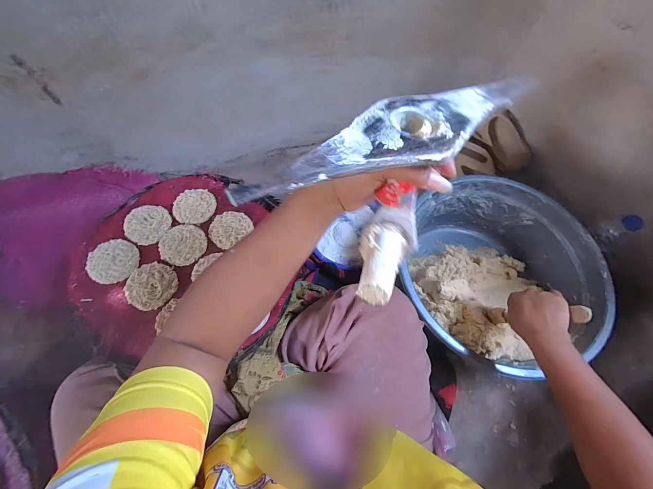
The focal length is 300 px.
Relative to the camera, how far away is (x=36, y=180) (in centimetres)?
71.4

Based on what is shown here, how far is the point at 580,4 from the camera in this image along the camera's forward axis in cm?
62.9

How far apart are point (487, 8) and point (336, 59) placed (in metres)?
0.358

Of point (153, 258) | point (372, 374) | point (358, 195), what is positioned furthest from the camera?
point (153, 258)

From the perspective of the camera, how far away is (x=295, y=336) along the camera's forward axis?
1.742 ft

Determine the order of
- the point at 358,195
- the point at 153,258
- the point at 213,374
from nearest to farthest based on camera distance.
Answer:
the point at 358,195 < the point at 213,374 < the point at 153,258

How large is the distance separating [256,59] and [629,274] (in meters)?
0.997

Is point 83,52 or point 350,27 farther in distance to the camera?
point 350,27

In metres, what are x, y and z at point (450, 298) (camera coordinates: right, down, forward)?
(0.242, 0.106, 0.581)

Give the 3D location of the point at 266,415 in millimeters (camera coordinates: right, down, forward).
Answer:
(-61, 174, 302)

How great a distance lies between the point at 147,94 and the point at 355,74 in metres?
0.471

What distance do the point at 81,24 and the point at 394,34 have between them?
0.596 meters

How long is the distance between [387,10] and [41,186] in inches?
35.36

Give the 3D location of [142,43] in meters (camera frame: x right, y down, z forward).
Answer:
(-0.327, -0.359, 0.530)

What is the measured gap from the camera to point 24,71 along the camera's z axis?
1.673 feet

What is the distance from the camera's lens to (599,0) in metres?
0.605

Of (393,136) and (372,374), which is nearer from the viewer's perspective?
(393,136)

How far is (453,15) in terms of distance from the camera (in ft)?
2.206

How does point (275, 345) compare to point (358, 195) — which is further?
point (275, 345)

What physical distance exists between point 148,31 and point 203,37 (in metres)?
0.091

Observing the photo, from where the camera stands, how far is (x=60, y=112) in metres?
0.600

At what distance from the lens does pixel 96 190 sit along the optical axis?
74.2 cm

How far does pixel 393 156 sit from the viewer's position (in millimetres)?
193
